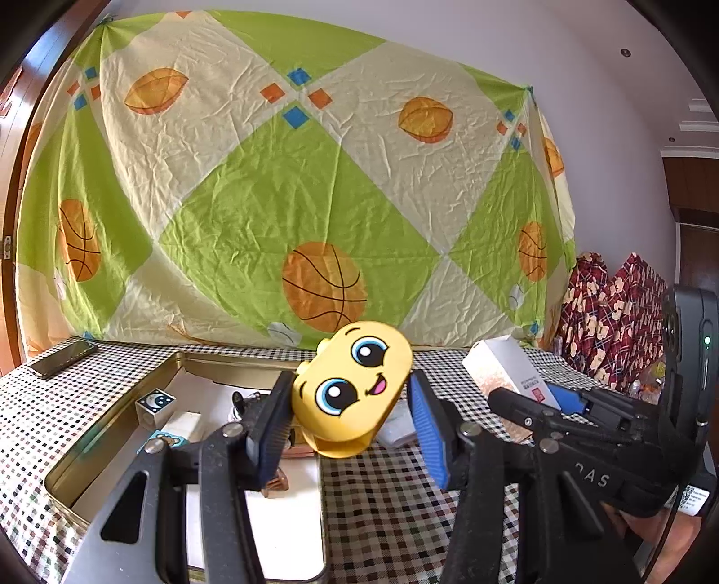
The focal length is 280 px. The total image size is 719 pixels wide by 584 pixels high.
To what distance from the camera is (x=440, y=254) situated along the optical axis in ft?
1.74

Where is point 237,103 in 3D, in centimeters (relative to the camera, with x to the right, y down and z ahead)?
(-20.5, -36.6, 36.0)

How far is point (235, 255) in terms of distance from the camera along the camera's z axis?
0.42m

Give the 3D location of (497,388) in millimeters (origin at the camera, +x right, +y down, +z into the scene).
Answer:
(97, 54, 159)

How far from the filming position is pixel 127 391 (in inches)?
7.76

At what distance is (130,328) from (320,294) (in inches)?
14.92

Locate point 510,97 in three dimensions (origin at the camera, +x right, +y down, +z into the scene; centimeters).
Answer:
(45.8, -60.5, 51.8)

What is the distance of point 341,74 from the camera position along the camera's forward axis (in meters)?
0.40

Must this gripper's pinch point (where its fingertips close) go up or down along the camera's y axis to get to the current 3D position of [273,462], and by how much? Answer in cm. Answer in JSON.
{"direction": "down", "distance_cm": 1.7}

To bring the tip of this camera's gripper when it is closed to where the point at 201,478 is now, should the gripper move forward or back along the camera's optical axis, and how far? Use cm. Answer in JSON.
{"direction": "back", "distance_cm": 7.8}

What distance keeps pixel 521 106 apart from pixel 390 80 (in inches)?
17.67

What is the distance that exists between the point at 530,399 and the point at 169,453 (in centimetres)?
18.3

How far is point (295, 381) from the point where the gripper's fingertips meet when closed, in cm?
3.1

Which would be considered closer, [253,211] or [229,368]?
[229,368]

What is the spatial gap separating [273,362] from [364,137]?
42.0 centimetres

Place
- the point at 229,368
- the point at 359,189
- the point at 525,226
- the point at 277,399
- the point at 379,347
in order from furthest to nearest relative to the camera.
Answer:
the point at 525,226 > the point at 359,189 > the point at 229,368 > the point at 379,347 > the point at 277,399

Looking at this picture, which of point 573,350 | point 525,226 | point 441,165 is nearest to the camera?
point 441,165

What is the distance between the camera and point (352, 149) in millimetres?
441

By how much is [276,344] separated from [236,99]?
18.66 inches

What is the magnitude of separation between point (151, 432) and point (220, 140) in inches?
17.57

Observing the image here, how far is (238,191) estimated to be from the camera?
1.312 feet

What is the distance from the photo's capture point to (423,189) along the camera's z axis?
1.623 feet

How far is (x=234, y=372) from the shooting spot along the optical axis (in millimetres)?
341

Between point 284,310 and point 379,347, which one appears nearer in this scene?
point 379,347

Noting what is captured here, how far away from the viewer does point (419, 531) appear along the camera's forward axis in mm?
154

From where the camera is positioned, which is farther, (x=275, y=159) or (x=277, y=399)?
(x=275, y=159)

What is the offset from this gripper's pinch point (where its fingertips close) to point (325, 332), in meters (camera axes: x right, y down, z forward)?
(-0.048, 0.011, 0.365)
